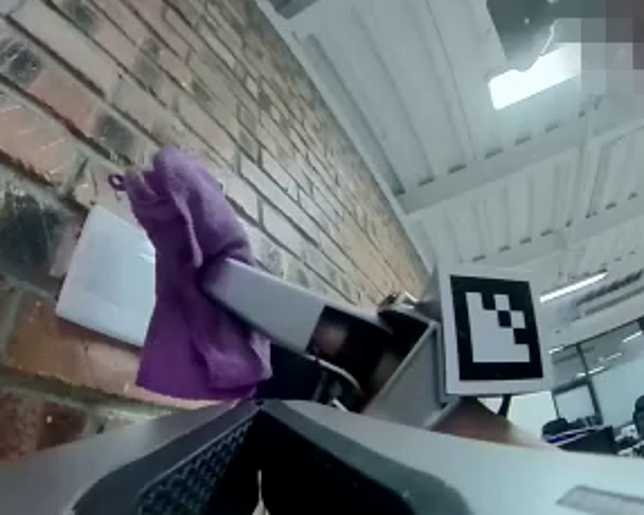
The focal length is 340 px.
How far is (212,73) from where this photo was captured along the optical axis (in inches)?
18.52

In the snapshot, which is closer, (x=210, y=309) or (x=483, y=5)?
(x=210, y=309)

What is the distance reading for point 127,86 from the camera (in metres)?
0.29

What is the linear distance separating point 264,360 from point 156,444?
120mm

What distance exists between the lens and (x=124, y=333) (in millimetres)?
214

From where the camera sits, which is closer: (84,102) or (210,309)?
(210,309)

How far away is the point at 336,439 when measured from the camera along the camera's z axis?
8.6 cm

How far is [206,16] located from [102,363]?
0.62 m

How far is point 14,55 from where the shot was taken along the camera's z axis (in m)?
0.17

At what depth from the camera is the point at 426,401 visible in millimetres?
155

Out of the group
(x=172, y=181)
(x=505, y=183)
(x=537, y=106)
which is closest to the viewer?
(x=172, y=181)

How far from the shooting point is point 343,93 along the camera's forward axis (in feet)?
5.22

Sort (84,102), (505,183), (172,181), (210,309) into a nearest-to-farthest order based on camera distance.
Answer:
1. (172,181)
2. (210,309)
3. (84,102)
4. (505,183)

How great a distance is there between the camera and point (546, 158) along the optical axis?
6.575 ft

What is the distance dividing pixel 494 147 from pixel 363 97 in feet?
3.31

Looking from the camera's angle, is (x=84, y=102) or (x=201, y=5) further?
(x=201, y=5)

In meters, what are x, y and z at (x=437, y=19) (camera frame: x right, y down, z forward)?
(0.573, -1.055, 1.334)

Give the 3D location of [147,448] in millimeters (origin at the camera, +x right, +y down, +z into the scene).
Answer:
(-41, 49, 73)

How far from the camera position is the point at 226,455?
0.285 feet

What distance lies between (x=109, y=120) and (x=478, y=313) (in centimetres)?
32.3

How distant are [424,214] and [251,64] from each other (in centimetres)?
192.8

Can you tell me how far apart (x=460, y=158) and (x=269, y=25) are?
1.60 metres

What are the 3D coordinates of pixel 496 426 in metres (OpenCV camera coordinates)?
(0.100, 0.095, 0.182)
